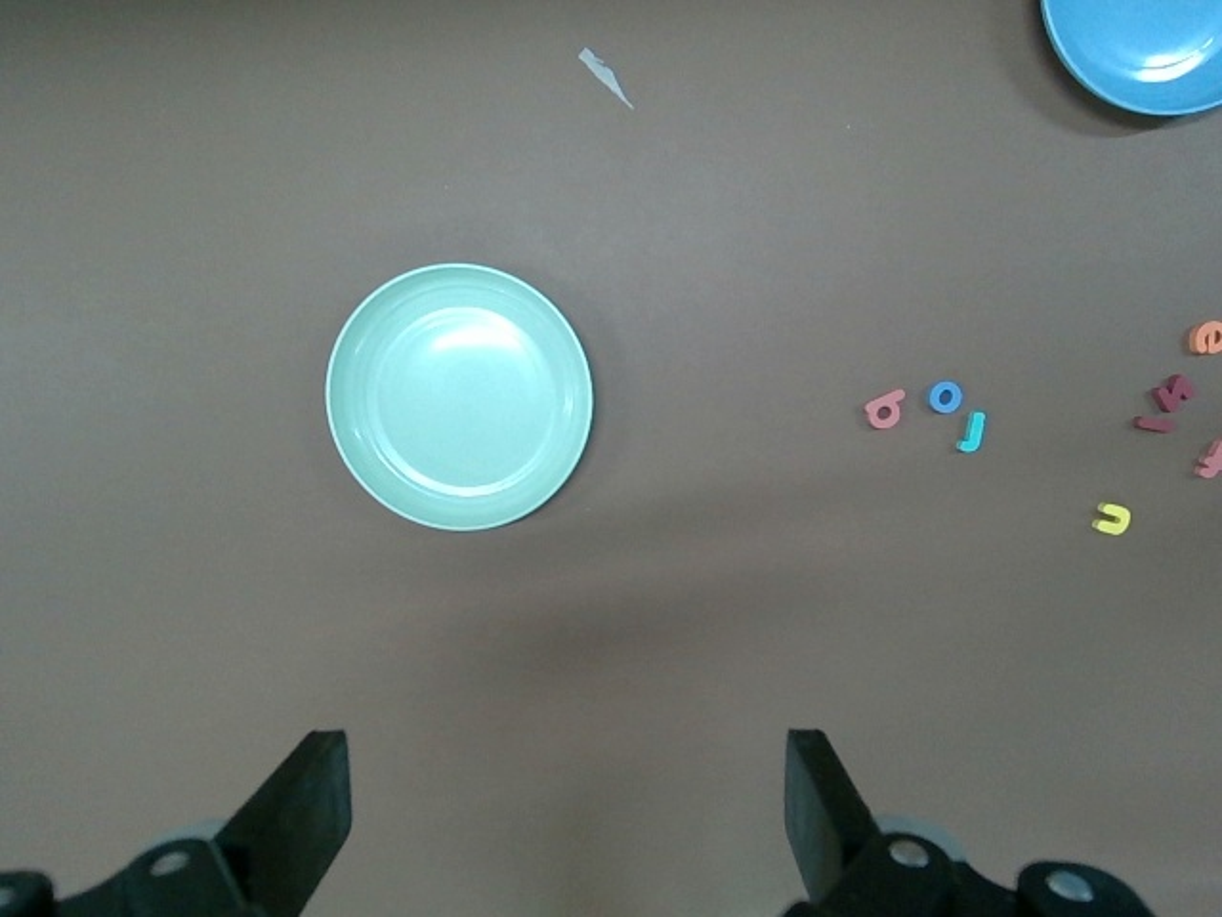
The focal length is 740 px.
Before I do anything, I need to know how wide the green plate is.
The real width of the green plate is roughly 19.8 centimeters.
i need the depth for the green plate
The camera sees the green plate at a depth of 56.7 centimeters.
